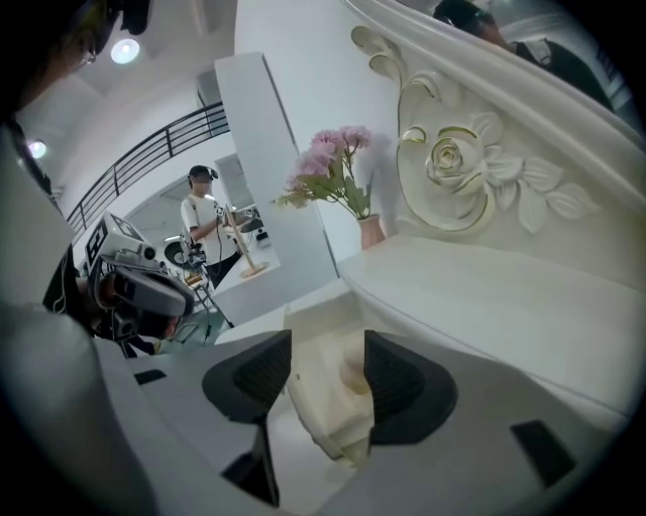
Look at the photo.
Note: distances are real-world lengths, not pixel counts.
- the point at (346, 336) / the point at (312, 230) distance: 0.554m
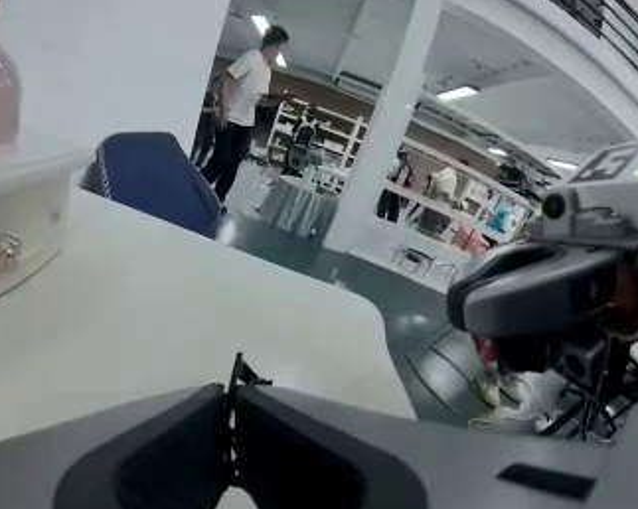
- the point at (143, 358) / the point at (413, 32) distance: 2.911m
